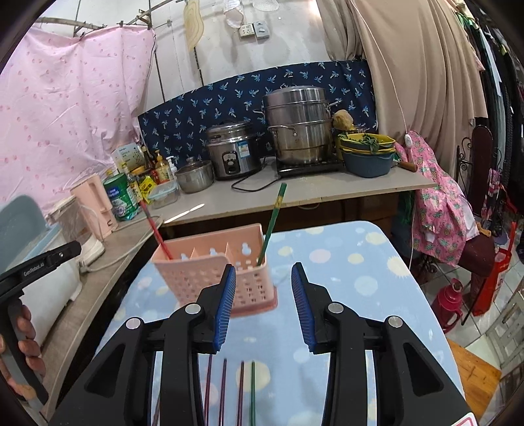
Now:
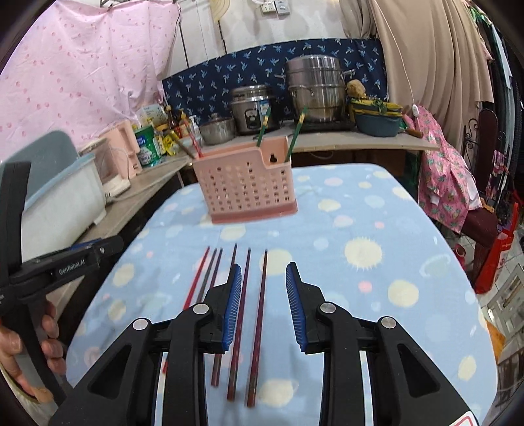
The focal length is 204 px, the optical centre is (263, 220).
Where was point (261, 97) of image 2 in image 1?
[239, 138]
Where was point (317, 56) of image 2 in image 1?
[299, 89]
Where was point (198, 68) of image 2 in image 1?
[174, 103]
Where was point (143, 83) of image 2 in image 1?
[117, 121]
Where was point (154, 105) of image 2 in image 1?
[130, 145]
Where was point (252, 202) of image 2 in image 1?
hidden
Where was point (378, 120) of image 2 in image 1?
[369, 160]
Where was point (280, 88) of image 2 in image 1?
[260, 122]
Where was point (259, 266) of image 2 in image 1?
[236, 380]
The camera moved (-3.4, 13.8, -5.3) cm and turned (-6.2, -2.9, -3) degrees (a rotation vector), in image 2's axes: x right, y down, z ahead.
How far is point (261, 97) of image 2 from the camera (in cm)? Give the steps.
In image 1: (239, 138)
Lens distortion: too large to triangulate
Depth by eye ~ 86.7 cm
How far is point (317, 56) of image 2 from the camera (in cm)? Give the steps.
In image 1: (299, 89)
Lens distortion: too large to triangulate
Depth by eye ~ 62.8 cm
